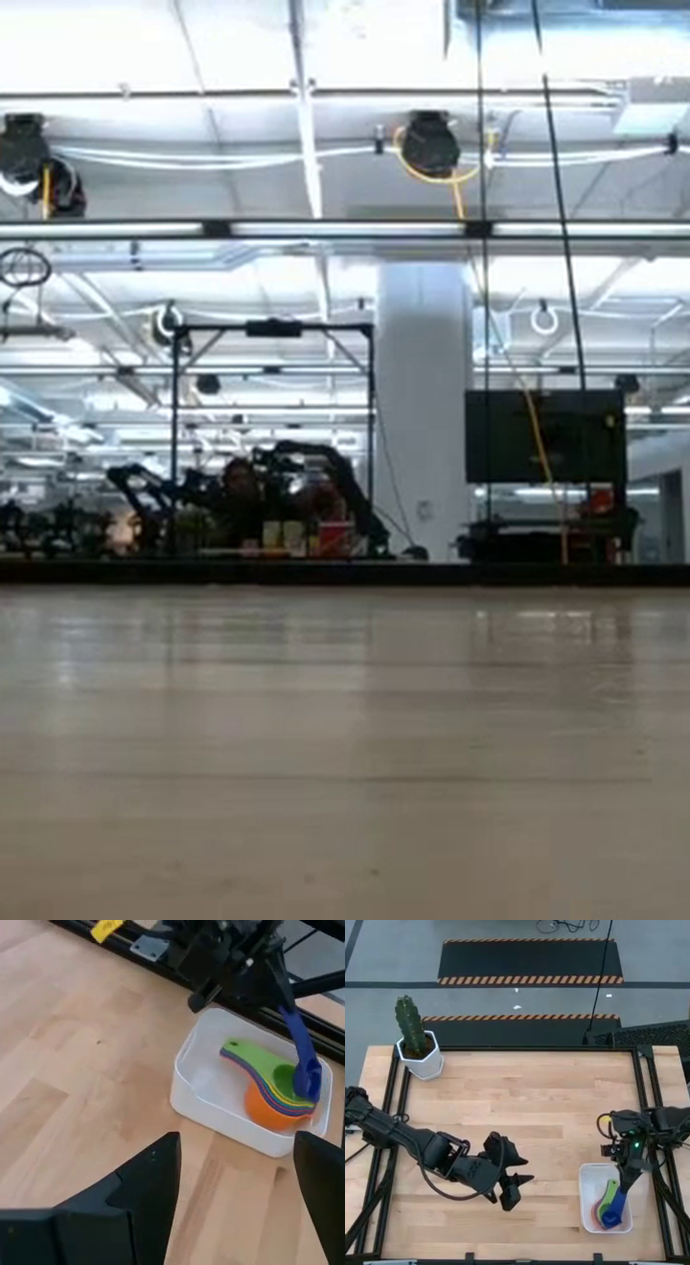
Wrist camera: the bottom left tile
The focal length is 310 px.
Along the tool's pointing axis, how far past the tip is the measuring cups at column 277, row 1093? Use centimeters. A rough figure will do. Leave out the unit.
27
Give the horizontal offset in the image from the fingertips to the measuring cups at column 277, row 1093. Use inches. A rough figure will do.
right by 3
